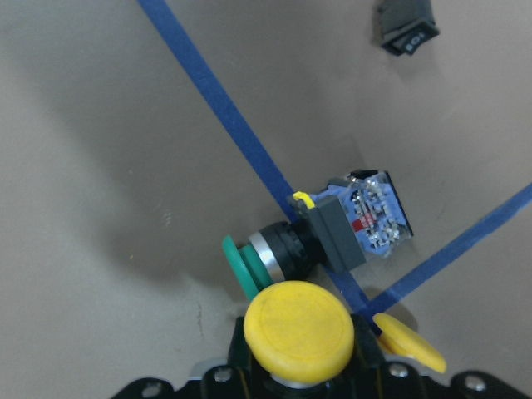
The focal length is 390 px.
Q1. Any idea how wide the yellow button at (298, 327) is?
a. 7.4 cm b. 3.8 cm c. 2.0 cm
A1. b

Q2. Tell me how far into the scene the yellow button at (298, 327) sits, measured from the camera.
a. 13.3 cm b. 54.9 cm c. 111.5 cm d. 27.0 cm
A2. a

